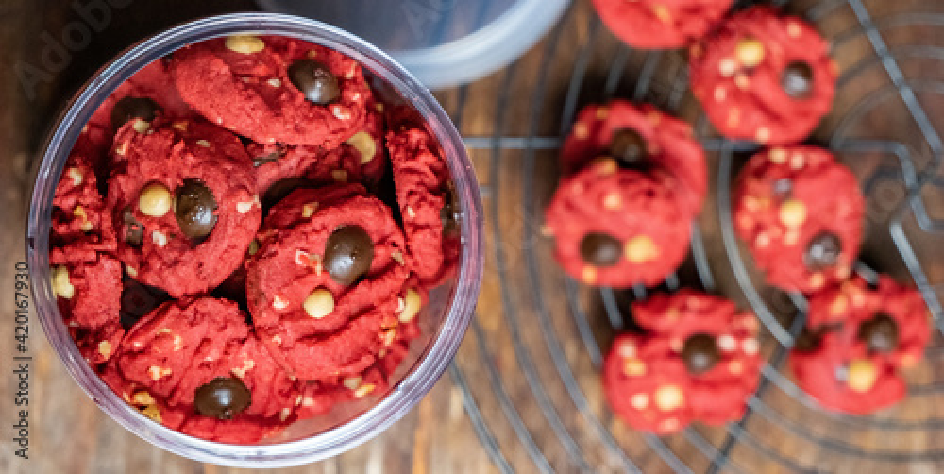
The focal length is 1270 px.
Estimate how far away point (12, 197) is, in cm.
33.5
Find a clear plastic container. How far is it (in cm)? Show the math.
Position in the image: (431, 320)
Endpoints: (87, 85), (423, 391)
Apparent size = sqrt((423 - 87)^2 + (391 - 85)^2) = 454 px
Actual size: about 11.4 cm
Depth = focal length * actual size / apparent size = 1270 * 11.4 / 454 = 31.9 cm
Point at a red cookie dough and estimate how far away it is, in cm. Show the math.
Position in the image: (269, 89)
Endpoints: (170, 67), (365, 112)
Apparent size = sqrt((365 - 170)^2 + (112 - 67)^2) = 200 px
Actual size: about 4.7 cm
Depth = focal length * actual size / apparent size = 1270 * 4.7 / 200 = 29.8 cm
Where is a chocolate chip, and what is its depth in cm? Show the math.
Position in the image: (195, 208)
Endpoints: (191, 178), (199, 238)
Apparent size = sqrt((199 - 191)^2 + (238 - 178)^2) = 61 px
Actual size: about 1.4 cm
Depth = focal length * actual size / apparent size = 1270 * 1.4 / 61 = 29.1 cm
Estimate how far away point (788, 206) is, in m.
0.355
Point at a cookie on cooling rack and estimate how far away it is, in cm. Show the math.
Position in the image: (684, 363)
Endpoints: (606, 399), (756, 327)
Apparent size = sqrt((756 - 606)^2 + (399 - 327)^2) = 166 px
Actual size: about 4.6 cm
Depth = focal length * actual size / apparent size = 1270 * 4.6 / 166 = 35.2 cm
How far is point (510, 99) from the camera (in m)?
0.360
